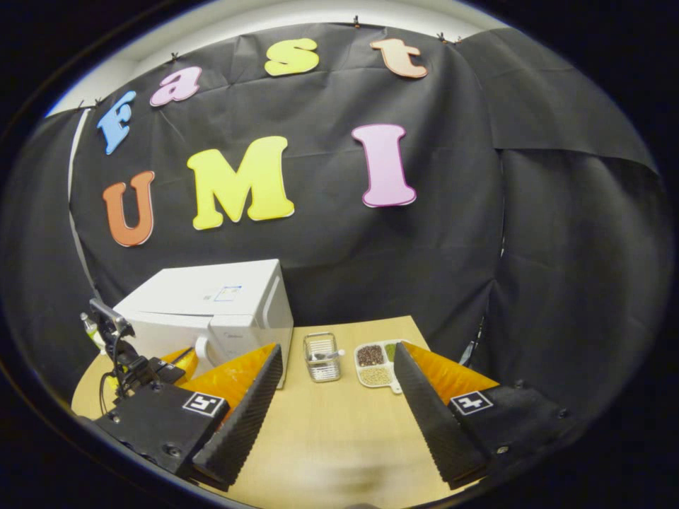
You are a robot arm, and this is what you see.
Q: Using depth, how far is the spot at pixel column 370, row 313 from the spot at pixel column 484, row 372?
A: Approximately 68.5 centimeters.
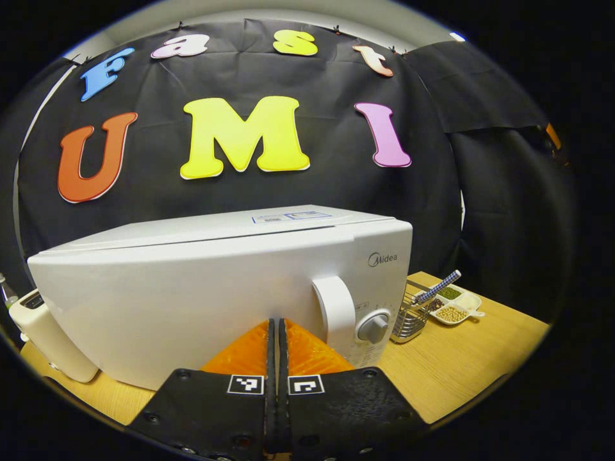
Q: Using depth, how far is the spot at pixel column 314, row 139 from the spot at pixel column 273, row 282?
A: Approximately 53.3 centimeters.
